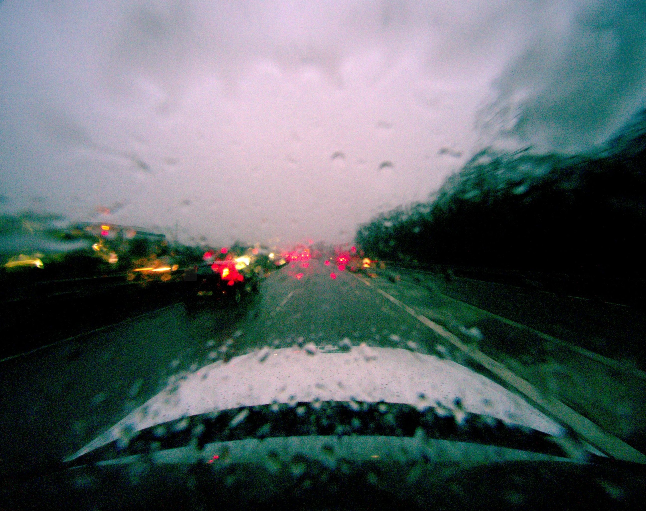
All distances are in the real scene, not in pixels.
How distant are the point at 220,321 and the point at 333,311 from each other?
2.89 meters

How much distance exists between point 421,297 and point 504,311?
2.55 metres

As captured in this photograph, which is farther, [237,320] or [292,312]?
[292,312]

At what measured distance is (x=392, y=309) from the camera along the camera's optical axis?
653cm

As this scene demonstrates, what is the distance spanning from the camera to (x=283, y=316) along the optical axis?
6.22 metres

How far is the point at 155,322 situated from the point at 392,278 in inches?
698

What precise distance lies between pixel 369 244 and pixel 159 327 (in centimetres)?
1733

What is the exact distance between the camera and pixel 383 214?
2054 cm

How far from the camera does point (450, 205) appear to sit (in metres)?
34.2

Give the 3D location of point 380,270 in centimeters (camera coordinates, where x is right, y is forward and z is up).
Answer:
(455, 2088, -142)

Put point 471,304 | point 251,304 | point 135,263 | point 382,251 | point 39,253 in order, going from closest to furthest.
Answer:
point 471,304 < point 251,304 < point 382,251 < point 135,263 < point 39,253

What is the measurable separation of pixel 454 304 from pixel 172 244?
118 ft

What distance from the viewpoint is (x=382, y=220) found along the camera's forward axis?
20.8 metres

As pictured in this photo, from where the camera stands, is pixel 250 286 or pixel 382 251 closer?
pixel 250 286

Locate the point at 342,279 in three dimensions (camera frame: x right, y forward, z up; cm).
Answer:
(134, 2121, -221)

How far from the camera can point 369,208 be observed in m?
20.9

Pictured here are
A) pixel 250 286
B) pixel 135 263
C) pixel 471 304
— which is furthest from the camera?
pixel 135 263

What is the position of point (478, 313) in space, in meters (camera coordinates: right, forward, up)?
(3.87, 6.20, -1.50)

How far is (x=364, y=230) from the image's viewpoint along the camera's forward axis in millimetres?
21077

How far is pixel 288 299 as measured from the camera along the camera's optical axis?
862cm

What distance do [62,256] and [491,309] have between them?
2545 inches

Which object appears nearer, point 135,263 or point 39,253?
point 135,263

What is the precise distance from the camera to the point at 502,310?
638 centimetres
